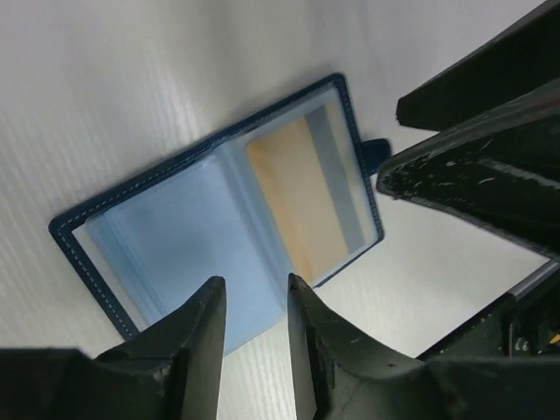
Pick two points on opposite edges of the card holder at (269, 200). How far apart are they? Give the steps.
Actual size ≈ 16.8 cm
Edges: (102, 305), (387, 156)
Apparent size = √((387 - 102)² + (305 - 156)²) = 322 px
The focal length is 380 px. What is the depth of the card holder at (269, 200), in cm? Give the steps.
Distance = focal length · actual size / apparent size = 380 · 16.8 / 322 = 19.8 cm
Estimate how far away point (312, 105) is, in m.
0.190
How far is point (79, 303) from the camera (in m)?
0.164
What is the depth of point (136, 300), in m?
0.170
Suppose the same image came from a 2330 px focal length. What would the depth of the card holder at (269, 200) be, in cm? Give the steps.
Distance = focal length · actual size / apparent size = 2330 · 16.8 / 322 = 121.6 cm
